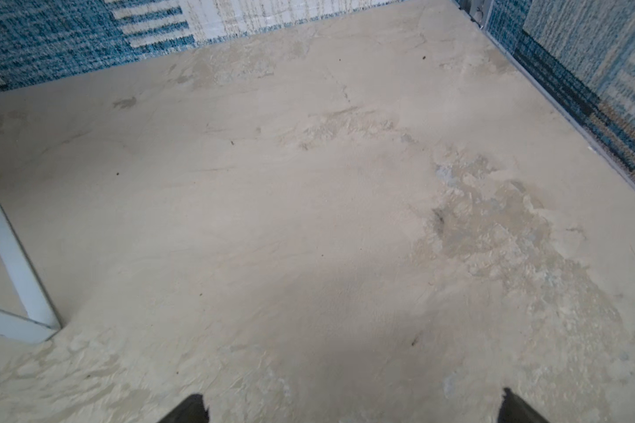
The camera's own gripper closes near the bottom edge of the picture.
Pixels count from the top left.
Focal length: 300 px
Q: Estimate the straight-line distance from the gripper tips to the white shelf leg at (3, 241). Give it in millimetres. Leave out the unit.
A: 284
